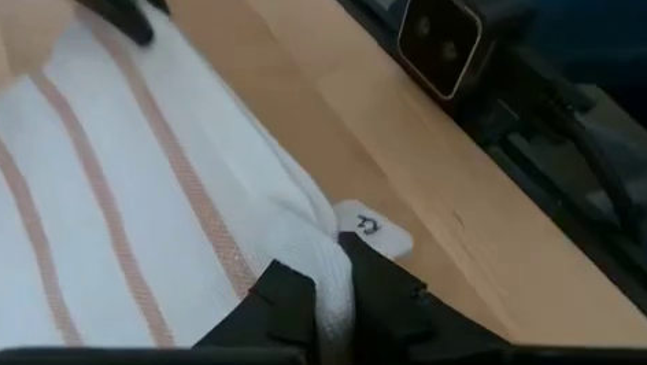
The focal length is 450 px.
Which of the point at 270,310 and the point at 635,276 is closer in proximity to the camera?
the point at 270,310

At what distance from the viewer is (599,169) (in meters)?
0.179

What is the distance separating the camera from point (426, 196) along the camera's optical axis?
193 mm

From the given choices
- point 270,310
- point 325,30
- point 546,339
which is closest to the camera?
point 270,310

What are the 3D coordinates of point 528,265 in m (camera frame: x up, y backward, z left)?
(-0.032, -0.176, -0.078)

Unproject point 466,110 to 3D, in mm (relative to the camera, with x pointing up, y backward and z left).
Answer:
(33, -212, -65)

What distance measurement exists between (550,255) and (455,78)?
8.2 centimetres

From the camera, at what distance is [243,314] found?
0.218 feet

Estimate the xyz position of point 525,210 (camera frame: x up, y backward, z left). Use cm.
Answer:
(-1.2, -19.0, -8.2)

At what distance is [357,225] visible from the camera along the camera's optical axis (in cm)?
18.2

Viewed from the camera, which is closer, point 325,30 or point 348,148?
point 348,148

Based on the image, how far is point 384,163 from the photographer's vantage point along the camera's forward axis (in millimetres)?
203

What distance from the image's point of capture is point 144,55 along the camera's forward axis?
0.591 ft

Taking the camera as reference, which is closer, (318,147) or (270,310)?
(270,310)

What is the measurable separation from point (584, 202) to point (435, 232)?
6.4 centimetres

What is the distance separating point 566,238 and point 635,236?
0.085 ft

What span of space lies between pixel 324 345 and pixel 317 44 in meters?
0.201

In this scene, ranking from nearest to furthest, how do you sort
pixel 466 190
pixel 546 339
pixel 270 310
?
pixel 270 310, pixel 546 339, pixel 466 190

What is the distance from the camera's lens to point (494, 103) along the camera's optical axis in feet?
0.664

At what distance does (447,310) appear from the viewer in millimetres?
71

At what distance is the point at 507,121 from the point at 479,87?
20mm

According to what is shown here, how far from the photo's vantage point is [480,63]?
190 mm
